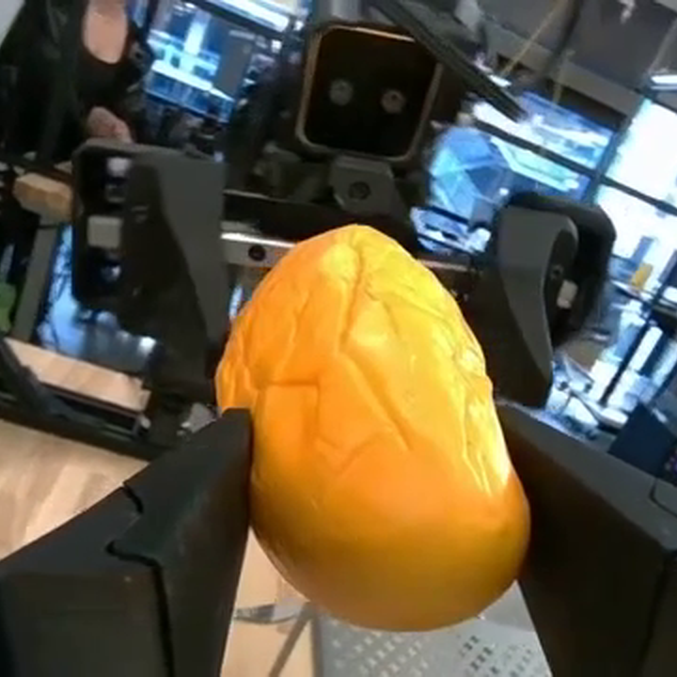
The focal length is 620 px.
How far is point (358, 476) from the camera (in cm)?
8.8
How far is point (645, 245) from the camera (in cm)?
497.7
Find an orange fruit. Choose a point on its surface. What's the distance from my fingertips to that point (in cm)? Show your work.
Where the fingertips would meet: pixel (383, 439), depth ≈ 10.9 cm
Orange fruit: pixel (388, 495), depth ≈ 8.6 cm
Forward = object depth - fingertip depth = 8.6 - 10.9 = -2.3 cm
Right of the fingertips ≈ -0.2 cm
Down from the fingertips ≈ 0.4 cm
Distance = √(forward² + right² + down²) = √((-2.3)² + (-0.2)² + 0.4²) = 2.3 cm
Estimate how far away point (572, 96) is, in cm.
482.5
